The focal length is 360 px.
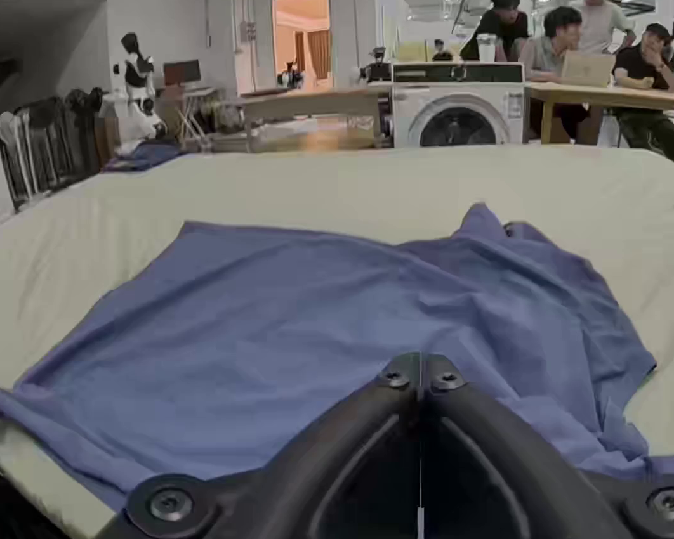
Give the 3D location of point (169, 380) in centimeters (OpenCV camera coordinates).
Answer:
(-16.5, 11.1, 32.8)

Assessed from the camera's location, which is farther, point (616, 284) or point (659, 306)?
point (616, 284)

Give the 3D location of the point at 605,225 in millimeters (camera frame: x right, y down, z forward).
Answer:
(433, -57, 474)

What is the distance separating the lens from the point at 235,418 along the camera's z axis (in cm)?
28.6

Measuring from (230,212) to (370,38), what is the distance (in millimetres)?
6076

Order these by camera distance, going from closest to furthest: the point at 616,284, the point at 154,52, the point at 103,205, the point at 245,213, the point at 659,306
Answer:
the point at 659,306, the point at 616,284, the point at 245,213, the point at 103,205, the point at 154,52

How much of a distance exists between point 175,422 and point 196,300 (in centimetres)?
17.9

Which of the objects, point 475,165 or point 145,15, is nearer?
point 475,165

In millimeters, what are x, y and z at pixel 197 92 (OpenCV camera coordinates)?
(-2163, -2432, 4658)

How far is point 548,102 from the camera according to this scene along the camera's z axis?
1293 millimetres

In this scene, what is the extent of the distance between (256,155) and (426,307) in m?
1.002

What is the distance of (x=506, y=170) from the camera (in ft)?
2.535

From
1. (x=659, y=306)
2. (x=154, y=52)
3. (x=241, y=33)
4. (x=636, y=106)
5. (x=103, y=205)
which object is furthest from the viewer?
(x=241, y=33)

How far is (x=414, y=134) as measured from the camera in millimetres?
1491

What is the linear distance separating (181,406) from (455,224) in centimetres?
46.0

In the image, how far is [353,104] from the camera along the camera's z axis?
1613 millimetres

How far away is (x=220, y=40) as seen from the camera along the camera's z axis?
523.6 cm

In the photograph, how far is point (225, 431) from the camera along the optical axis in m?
0.276

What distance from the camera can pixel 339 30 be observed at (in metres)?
5.371

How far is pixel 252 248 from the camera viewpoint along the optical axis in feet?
1.726

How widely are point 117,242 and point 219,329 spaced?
0.394 m

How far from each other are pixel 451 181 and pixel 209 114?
18.830ft
